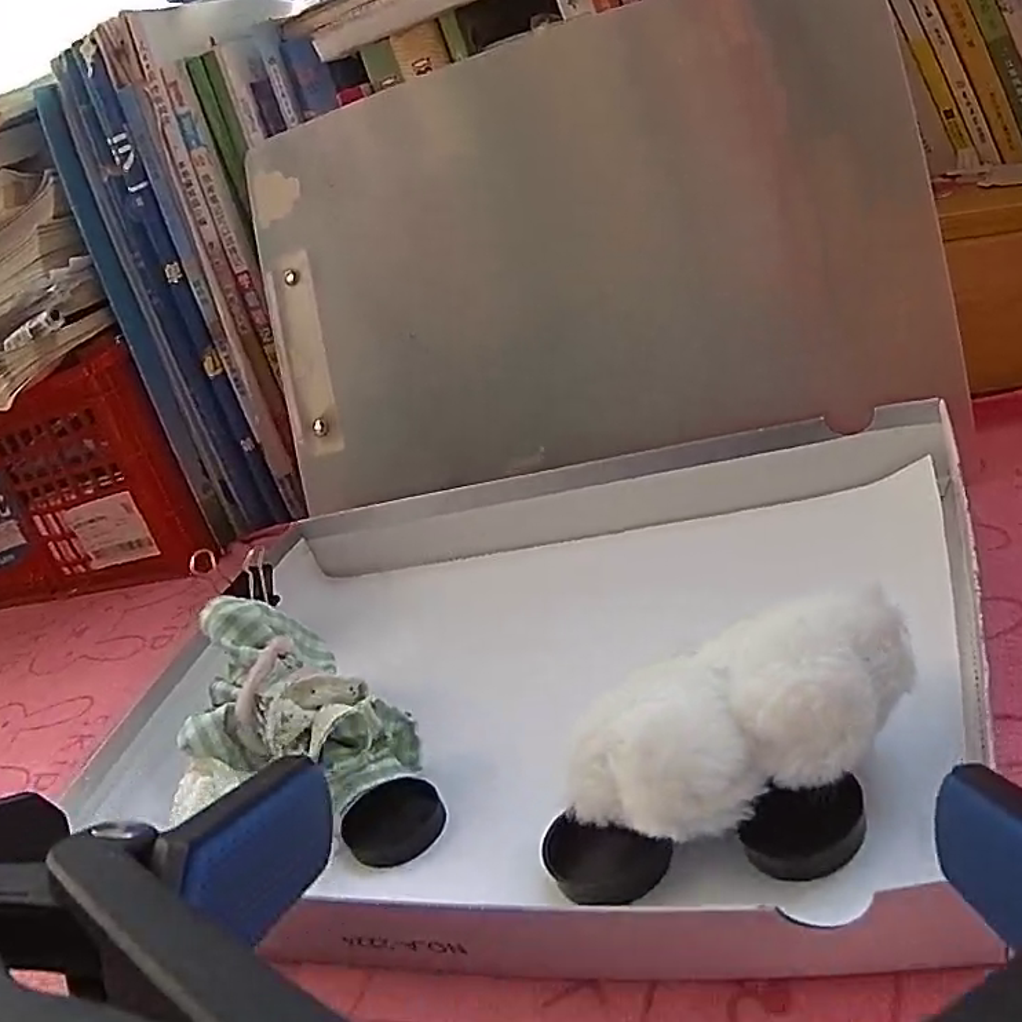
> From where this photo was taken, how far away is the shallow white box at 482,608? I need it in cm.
40.4
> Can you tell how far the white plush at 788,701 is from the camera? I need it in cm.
23.2
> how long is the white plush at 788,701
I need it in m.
0.094
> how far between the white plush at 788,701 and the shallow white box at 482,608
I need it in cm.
19.7
